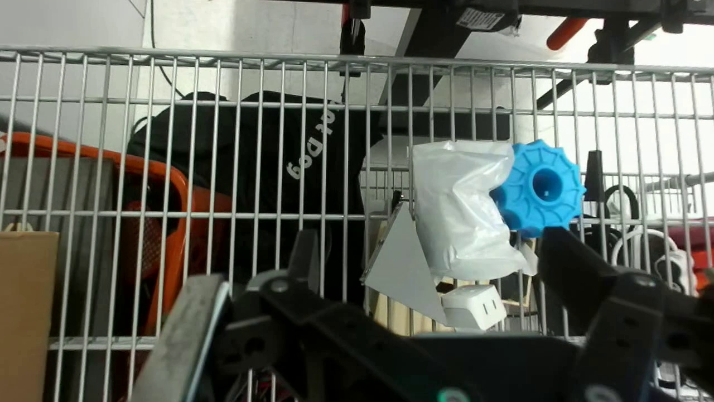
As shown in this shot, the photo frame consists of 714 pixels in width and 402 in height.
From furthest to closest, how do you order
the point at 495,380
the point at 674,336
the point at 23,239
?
the point at 23,239 > the point at 674,336 > the point at 495,380

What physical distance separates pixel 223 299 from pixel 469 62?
1.159 feet

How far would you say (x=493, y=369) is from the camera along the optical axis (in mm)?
85

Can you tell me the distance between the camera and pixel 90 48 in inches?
14.30

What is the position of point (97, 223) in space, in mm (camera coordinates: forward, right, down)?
(349, -222, 18)

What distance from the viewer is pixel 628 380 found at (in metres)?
0.071

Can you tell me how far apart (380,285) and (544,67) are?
0.268 m

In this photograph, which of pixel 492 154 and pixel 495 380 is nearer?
pixel 495 380

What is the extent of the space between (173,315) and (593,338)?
0.096 metres

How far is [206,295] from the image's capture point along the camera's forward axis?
0.348ft

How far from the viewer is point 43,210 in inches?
13.72

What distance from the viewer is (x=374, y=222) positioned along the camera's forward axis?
14.99 inches

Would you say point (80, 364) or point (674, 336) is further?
point (80, 364)

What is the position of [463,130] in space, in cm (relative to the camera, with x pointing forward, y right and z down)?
(40.7, 10.6, -7.1)

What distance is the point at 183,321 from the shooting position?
0.321 feet

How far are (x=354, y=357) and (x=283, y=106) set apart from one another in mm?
326

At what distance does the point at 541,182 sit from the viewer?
356 mm

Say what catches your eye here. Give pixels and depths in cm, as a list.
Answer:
- white power adapter (474, 306): 33.0 cm
- blue ribbed wheel (544, 187): 35.7 cm
- white plastic bag (463, 210): 32.6 cm
